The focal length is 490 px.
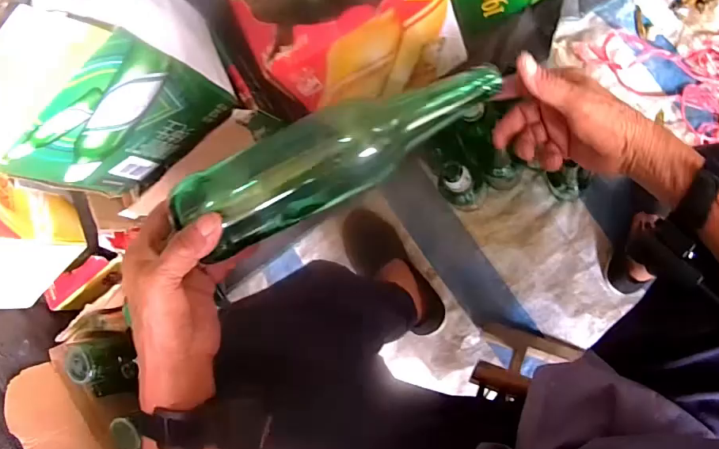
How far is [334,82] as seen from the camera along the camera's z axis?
0.72 meters

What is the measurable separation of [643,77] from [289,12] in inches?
25.41

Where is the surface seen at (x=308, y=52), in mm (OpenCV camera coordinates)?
(-73, -240, 653)

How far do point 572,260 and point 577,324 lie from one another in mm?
112

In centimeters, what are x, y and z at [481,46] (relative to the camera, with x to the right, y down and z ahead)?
(23.2, -33.3, 86.0)

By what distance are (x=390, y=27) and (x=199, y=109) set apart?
0.30 metres

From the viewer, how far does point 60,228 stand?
0.64m

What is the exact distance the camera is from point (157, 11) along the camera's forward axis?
0.54m

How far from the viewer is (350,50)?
66.7cm

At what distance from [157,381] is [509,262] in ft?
2.07

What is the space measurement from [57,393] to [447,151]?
29.20 inches

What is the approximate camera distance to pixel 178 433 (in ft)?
1.04

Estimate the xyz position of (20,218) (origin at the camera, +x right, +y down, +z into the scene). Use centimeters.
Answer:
(-47.8, 0.4, 57.0)

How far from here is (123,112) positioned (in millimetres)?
552

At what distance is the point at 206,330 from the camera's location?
1.121 ft

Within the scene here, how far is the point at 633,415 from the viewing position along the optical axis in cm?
37.4

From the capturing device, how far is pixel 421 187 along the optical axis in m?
0.93

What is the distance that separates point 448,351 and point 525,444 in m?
0.42
